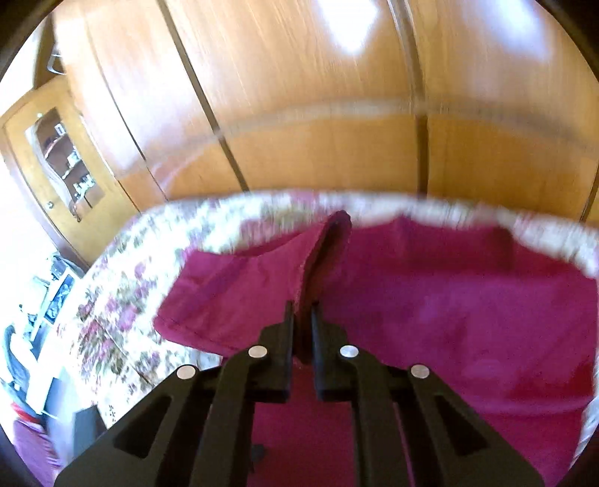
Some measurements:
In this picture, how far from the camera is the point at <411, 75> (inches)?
8.5 in
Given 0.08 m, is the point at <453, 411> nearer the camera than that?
yes
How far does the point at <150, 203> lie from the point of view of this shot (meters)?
0.661 m
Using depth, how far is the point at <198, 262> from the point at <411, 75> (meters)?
0.387 m
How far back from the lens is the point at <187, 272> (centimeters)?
28.3 cm
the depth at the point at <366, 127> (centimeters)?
29.3 cm
